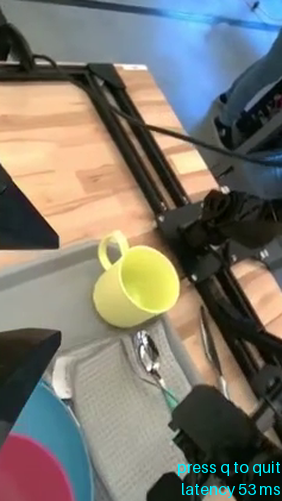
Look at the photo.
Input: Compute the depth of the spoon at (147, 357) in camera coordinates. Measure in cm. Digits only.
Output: 51.5
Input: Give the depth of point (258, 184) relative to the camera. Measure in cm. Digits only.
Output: 214.1
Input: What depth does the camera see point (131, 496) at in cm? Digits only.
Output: 42.4
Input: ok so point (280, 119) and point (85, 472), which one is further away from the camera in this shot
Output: point (280, 119)
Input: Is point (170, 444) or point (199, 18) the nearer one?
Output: point (170, 444)
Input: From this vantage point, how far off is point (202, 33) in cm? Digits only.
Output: 327.2
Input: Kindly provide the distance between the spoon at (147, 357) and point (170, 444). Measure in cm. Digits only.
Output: 10.9
